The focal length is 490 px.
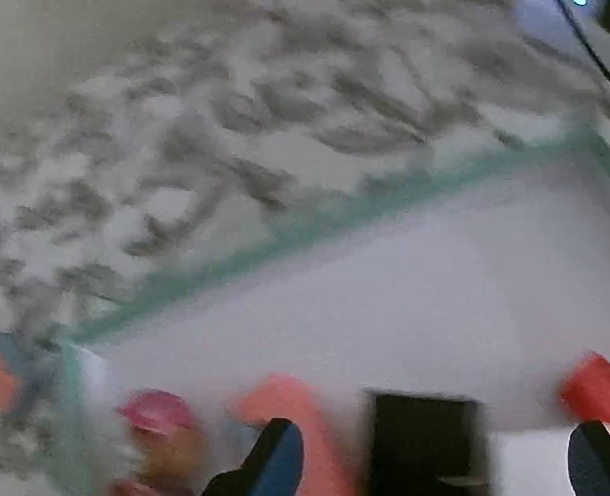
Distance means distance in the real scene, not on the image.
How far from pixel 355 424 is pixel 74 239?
0.804 ft

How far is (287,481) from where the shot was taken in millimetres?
100

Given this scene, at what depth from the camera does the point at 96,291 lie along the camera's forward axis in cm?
29.9

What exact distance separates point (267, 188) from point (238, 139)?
52 mm

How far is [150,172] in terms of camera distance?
0.33 metres

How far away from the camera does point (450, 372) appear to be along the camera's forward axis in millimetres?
191

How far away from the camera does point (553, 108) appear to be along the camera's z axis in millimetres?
247

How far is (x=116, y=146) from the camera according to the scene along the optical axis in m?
0.37

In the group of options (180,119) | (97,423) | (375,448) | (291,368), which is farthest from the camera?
(180,119)

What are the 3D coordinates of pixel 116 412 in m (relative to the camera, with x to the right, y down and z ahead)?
(-0.108, 0.085, 0.244)

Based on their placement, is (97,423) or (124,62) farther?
(124,62)

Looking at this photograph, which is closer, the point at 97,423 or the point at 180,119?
the point at 97,423

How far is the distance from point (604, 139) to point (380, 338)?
0.14 meters

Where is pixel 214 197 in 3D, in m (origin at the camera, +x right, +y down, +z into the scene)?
(-0.057, -0.031, 0.297)

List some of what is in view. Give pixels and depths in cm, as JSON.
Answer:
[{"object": "white charger", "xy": [532, 492], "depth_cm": 13.1}, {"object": "black adapter", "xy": [425, 464], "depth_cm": 15.0}, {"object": "teal-rimmed tray", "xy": [344, 219], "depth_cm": 22.2}]

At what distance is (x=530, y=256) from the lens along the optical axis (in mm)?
204

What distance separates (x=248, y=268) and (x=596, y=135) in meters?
0.18

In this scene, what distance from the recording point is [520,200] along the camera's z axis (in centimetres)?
22.0
